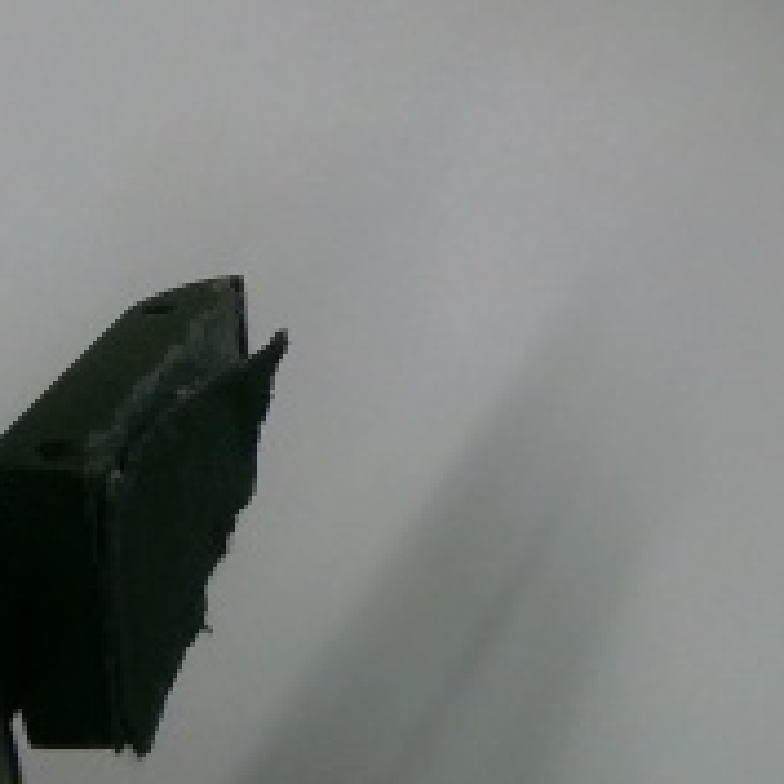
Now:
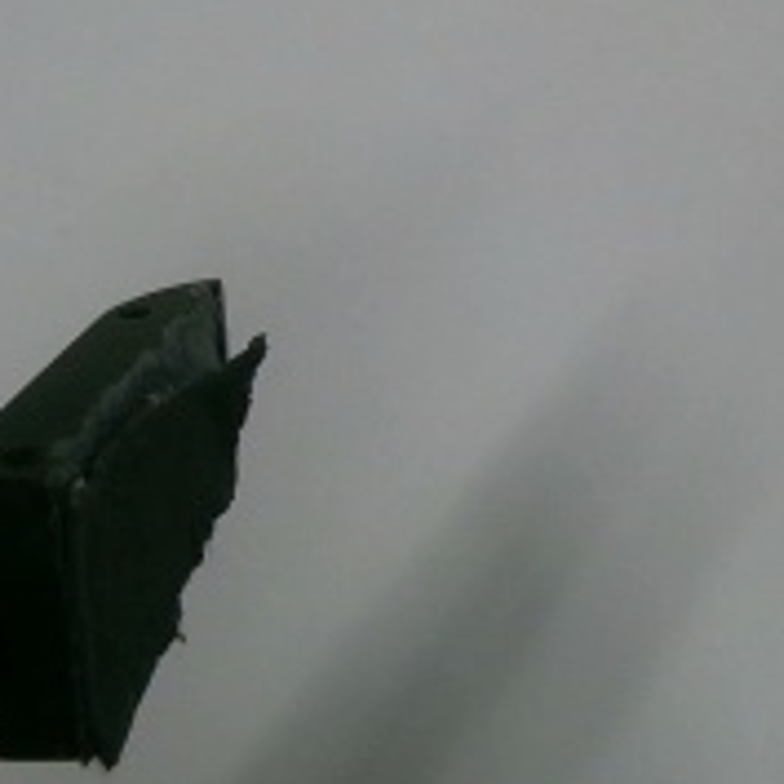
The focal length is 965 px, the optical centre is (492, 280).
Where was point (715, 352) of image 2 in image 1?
[578, 393]
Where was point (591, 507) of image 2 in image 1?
[454, 564]
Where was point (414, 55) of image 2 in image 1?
[267, 108]
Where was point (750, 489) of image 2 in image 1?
[615, 531]
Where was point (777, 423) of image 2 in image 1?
[641, 461]
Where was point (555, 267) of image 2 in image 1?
[415, 319]
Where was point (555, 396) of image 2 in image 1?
[417, 452]
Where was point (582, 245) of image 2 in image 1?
[442, 294]
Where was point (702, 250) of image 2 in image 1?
[563, 290]
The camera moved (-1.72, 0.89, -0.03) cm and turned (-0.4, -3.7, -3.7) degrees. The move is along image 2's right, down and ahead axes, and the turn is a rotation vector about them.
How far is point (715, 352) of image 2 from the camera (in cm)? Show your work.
Same point in image 1: (578, 393)
Lens distortion: small
Corrected for the turn = (578, 393) rotated by (0.4, 3.7, 3.7) degrees = (634, 394)
Parallax in x = 634 - 715 = -81 px
Pixels from centre = 634 - 492 = 142 px
Depth = (focal length × move right - pixels from centre × move ahead) / parallax = (965 × (-1.72) - 142 × (-0.03)) / (-81) = (-1659.8 - (-4.26)) / (-81) = -1655.54 / (-81) = 20.4 cm
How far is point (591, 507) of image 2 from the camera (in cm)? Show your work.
Same point in image 1: (454, 564)
Lens distortion: small
Corrected for the turn = (454, 564) rotated by (0.4, 3.7, 3.7) degrees = (498, 555)
Parallax in x = 498 - 591 = -93 px
Pixels from centre = 498 - 492 = 6 px
Depth = (focal length × move right - pixels from centre × move ahead) / parallax = (965 × (-1.72) - 6 × (-0.03)) / (-93) = (-1659.8 - (-0.18)) / (-93) = -1659.62 / (-93) = 17.8 cm
